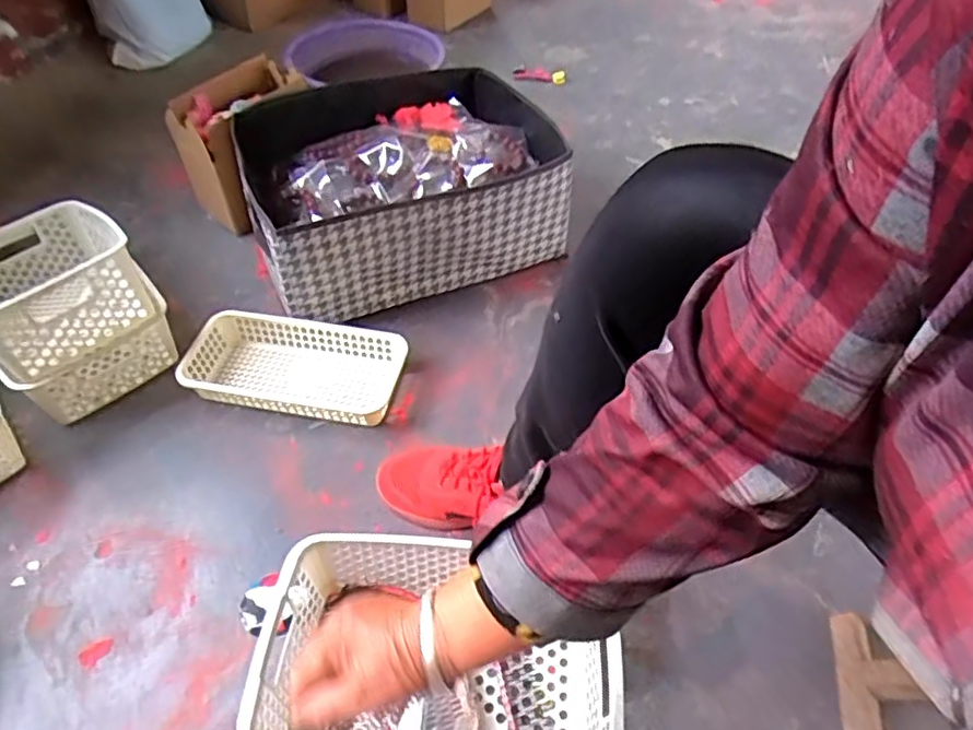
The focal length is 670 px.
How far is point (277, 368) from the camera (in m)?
0.83
